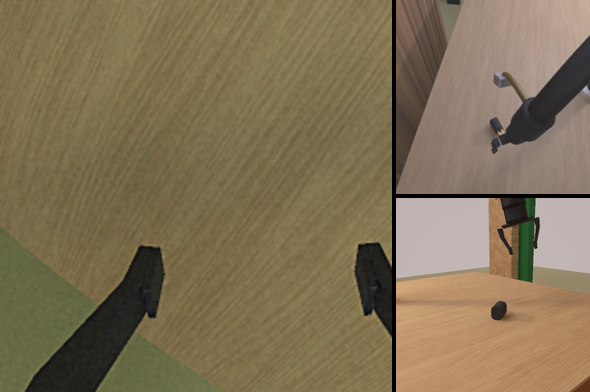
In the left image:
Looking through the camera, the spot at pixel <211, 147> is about 31.8 centimeters away.
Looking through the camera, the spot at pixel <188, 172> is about 33.2 centimeters away.
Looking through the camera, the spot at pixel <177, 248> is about 36.5 centimeters away.
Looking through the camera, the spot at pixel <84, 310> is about 149.5 centimeters away.
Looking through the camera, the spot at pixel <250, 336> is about 37.9 centimeters away.
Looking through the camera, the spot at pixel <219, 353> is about 40.0 centimeters away.
